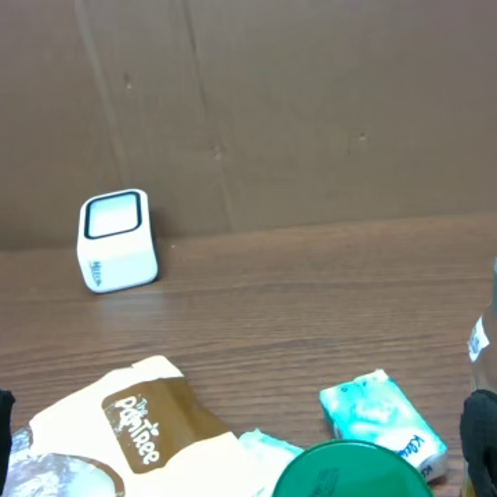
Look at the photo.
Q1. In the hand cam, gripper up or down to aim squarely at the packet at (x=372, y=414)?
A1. down

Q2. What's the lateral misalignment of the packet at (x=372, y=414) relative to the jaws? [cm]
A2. 7.8 cm to the right

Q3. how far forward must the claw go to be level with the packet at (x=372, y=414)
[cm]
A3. 14.2 cm

